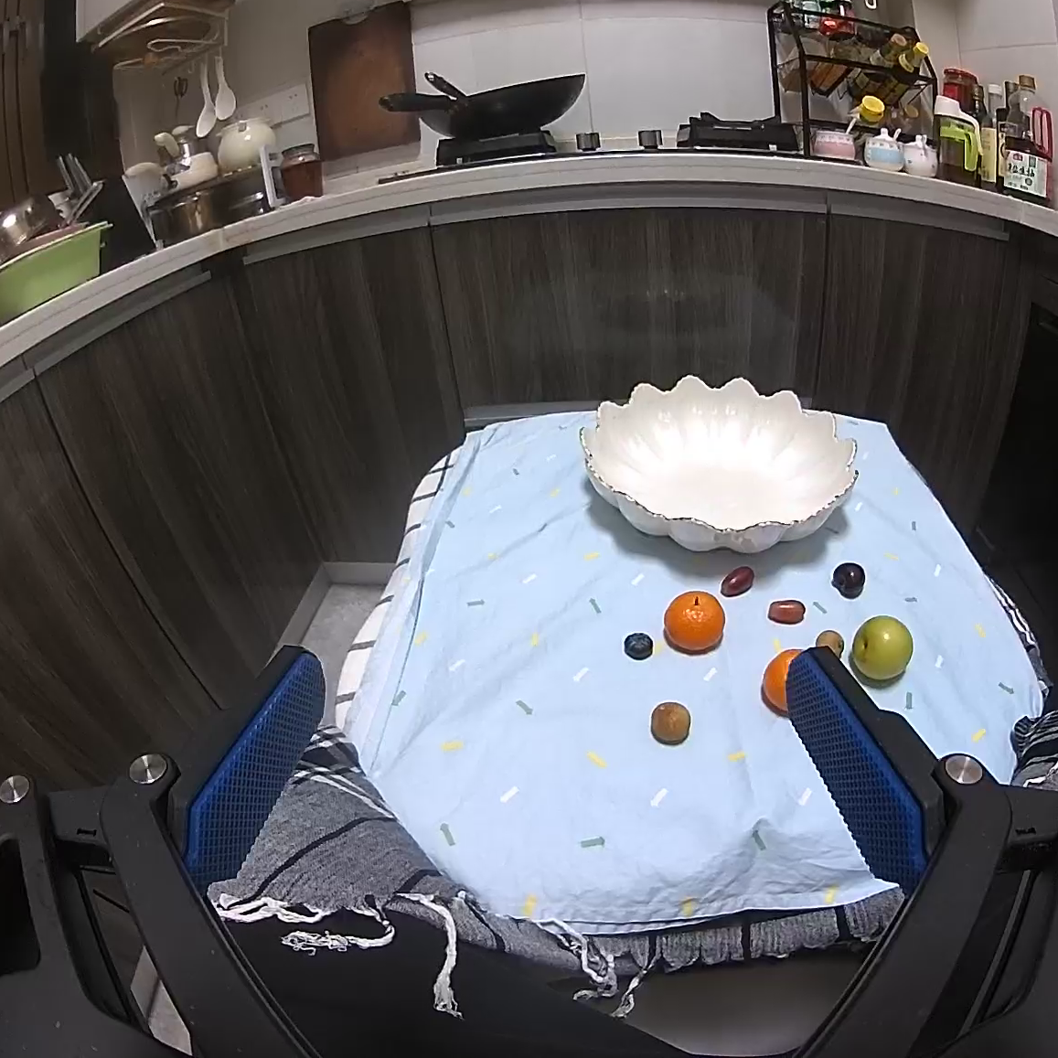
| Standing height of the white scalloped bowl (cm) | 6 |
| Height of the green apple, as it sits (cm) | 4 |
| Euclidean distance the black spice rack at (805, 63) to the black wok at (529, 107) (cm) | 57 |
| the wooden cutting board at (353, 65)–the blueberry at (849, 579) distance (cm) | 145 |
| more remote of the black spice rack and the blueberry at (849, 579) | black spice rack |
